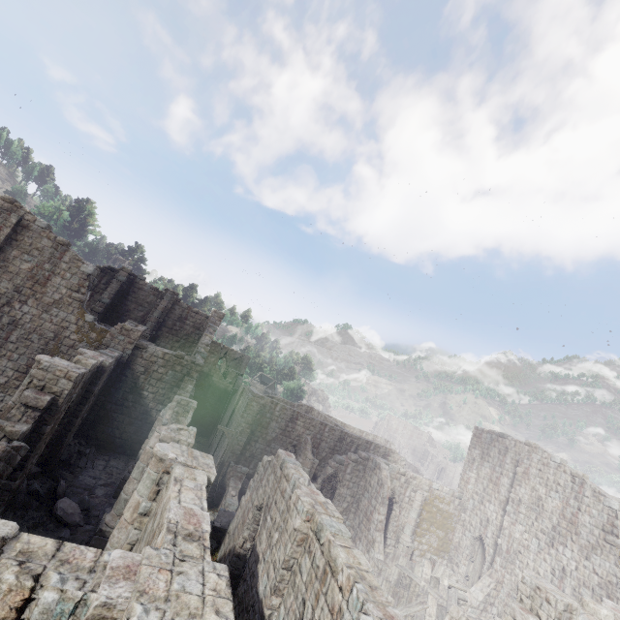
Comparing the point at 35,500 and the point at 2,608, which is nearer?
the point at 2,608

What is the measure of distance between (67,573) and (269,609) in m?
7.29

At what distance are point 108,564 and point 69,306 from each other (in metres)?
21.2

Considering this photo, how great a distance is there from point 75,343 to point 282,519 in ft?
58.4

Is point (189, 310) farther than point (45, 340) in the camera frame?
Yes

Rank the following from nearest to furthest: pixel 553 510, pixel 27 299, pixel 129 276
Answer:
pixel 27 299, pixel 553 510, pixel 129 276

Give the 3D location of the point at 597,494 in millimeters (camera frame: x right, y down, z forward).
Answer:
(17880, 11488, 19297)

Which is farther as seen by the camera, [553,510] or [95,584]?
[553,510]

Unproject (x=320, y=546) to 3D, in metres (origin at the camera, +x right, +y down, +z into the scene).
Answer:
(0.26, 6.13, 8.02)

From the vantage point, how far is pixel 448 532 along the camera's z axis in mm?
26078

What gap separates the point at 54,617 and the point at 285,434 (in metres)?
24.8

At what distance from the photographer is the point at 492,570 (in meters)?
21.9

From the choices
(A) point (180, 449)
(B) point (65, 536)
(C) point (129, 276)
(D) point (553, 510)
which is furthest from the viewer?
(C) point (129, 276)

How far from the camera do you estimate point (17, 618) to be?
3199 mm

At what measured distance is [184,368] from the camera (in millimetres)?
22266

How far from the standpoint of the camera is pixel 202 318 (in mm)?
31797

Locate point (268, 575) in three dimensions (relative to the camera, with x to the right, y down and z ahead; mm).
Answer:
(-1209, 7807, 9102)

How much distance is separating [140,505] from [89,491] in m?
11.4

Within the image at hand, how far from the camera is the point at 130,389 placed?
2103cm

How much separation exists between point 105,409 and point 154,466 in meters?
16.0

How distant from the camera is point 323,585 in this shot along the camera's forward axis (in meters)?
7.21

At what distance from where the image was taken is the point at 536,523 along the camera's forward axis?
70.5 ft

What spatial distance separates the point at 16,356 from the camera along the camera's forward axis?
1902 centimetres
